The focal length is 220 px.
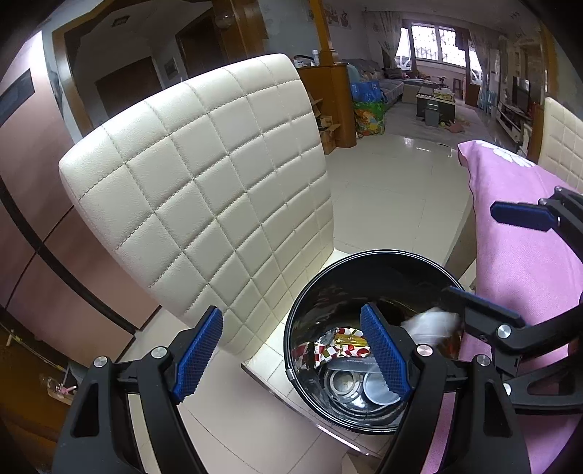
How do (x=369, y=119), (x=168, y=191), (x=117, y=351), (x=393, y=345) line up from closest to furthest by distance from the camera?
(x=393, y=345), (x=168, y=191), (x=117, y=351), (x=369, y=119)

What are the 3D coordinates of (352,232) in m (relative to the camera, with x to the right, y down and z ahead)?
(0.350, -0.090, 1.261)

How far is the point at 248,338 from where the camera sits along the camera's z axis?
40.3 cm

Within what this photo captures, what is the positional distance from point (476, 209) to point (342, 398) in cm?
39.9

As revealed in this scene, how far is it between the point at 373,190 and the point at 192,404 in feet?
5.505

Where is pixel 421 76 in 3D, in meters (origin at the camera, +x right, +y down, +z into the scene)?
(3.165, -4.181, 3.537)

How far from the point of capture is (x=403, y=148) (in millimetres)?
1855

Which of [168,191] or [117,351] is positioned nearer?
[168,191]

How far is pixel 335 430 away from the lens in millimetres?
327

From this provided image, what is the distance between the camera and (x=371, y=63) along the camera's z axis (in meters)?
3.422

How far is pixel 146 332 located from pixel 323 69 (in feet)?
7.893

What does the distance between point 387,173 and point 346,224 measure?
2.265ft

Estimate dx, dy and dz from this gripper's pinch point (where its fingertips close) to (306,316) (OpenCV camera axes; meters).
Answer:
(0.018, 0.050, 0.138)

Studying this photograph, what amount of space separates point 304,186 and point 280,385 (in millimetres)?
398

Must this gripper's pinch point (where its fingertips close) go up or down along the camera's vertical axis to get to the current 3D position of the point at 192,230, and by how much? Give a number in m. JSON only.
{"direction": "up", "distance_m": 0.056}

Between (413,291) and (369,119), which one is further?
(369,119)

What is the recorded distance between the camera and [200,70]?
2.272 metres

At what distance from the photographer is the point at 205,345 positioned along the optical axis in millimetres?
89

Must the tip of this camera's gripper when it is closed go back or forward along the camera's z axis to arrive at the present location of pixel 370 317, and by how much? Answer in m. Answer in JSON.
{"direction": "back", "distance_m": 0.027}

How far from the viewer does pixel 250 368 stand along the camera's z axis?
1.433 ft

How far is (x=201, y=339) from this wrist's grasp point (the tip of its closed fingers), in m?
0.059

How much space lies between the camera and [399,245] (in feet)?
3.701

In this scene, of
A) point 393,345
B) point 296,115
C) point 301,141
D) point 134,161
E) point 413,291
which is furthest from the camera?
point 301,141

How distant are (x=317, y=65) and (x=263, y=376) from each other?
7.406ft

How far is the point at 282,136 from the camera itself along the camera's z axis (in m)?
0.324

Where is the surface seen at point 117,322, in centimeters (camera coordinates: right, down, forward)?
(-94.6, 40.3, 88.8)

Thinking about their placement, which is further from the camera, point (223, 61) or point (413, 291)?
point (223, 61)
